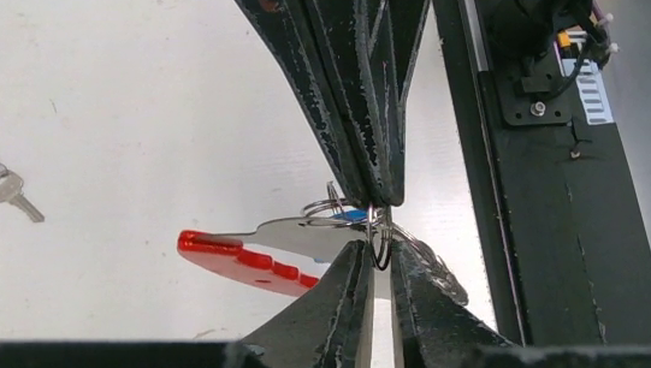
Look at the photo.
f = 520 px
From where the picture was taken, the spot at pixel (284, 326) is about 8.6 cm away.
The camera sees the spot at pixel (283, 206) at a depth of 44.3 cm.
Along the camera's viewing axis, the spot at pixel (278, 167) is 45.4 cm out.
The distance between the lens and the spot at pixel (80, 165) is 45.1 cm.
